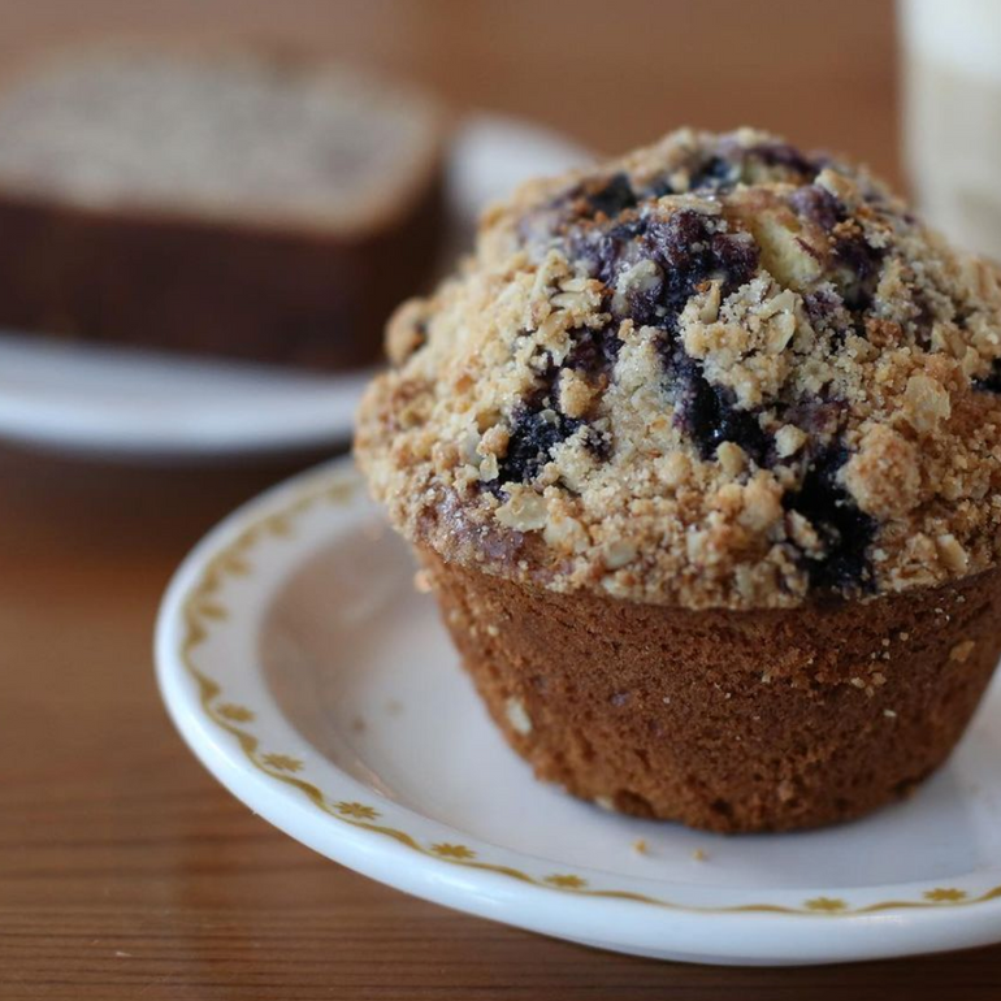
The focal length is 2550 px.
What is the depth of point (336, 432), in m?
0.382
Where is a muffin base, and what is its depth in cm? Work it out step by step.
Position in the image: (733, 690)
Endpoints: (479, 690), (983, 690)
Size in the image = 983 − 479 = 504 px
Actual size ≈ 5.9 cm
Distance from the camera = focal length × actual size ÷ size in the image = 2550 × 5.9 ÷ 504 = 29.9 cm
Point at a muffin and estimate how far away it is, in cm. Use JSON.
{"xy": [731, 479], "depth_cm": 28.2}
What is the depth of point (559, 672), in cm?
30.2
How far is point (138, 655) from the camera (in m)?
0.344
